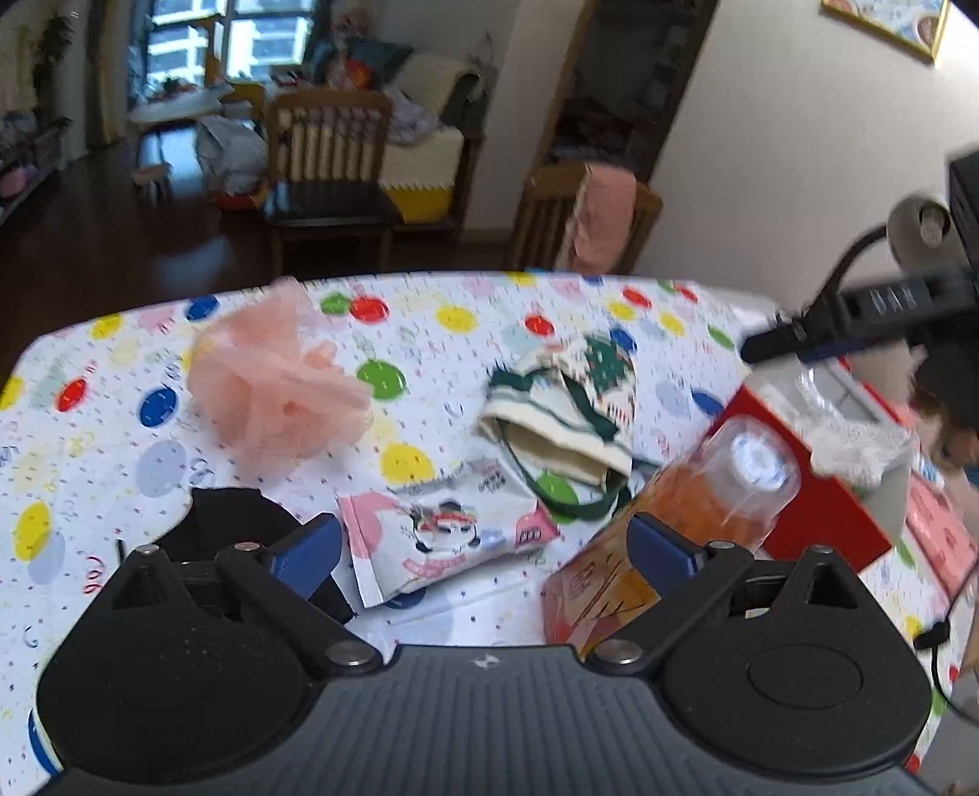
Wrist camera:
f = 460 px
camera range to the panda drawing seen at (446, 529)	27.1 centimetres
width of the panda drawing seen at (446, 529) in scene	3.9 centimetres
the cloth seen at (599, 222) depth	105.7 centimetres
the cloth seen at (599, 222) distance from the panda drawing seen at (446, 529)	100.1 centimetres
